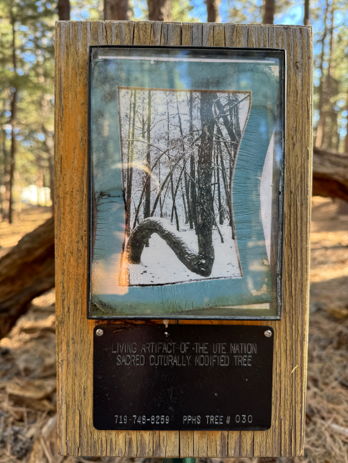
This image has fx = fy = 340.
**Not the length, the width: how wide is the metal frame?
A) 13.6 centimeters B) 28.9 centimeters**
A

**Not the length, the width: how wide is the framed photograph at [186, 183]?
A) 26.1 centimeters B) 7.1 centimeters C) 13.6 centimeters**
C

**Not the length, the width: how wide is the wooden sign post?
A) 17.9 centimeters B) 73.7 centimeters C) 36.3 centimeters D) 149.4 centimeters**
A

